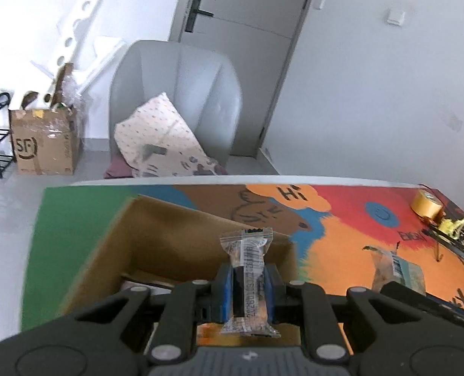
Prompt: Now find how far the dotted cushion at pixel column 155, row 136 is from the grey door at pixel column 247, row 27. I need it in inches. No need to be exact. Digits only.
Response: 50

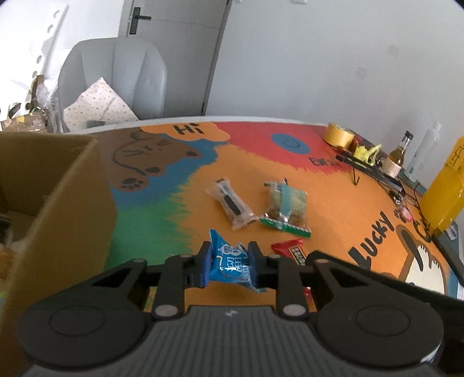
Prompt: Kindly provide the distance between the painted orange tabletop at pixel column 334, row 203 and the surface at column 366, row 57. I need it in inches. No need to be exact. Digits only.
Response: 34

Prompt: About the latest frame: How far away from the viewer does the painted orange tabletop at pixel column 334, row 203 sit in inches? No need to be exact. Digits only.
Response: 13

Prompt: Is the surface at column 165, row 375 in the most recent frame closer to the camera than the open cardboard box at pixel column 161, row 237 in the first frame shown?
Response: yes

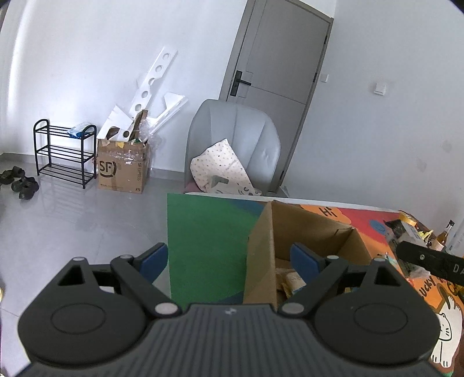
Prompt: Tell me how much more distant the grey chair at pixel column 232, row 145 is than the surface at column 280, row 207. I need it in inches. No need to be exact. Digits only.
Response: 32

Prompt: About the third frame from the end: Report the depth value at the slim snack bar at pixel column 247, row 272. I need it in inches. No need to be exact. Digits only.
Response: 5

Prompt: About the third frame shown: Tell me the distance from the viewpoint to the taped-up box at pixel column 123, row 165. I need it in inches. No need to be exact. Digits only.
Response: 62

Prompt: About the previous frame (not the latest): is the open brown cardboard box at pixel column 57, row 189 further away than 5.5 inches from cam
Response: no

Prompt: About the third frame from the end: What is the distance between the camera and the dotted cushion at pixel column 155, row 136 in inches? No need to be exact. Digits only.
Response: 37

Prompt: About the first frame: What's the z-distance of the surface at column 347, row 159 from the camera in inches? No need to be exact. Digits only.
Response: 57

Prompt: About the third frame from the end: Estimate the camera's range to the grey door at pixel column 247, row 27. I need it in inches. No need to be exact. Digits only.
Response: 68

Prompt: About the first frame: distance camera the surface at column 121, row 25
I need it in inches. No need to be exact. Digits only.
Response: 57

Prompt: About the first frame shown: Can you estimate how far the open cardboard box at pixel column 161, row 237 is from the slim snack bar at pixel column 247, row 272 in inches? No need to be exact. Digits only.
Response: 6

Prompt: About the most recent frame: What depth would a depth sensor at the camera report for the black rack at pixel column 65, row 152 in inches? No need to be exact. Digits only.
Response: 64

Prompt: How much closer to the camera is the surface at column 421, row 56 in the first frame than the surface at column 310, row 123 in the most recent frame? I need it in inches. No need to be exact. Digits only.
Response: 39

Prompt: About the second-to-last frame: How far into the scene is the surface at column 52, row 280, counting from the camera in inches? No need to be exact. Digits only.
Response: 3

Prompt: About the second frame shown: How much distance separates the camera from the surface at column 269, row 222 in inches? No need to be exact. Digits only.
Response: 10

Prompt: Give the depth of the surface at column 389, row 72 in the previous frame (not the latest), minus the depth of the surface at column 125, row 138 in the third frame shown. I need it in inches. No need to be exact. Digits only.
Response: -36

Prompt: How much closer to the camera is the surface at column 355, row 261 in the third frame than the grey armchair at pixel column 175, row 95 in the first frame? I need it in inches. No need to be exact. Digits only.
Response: 29

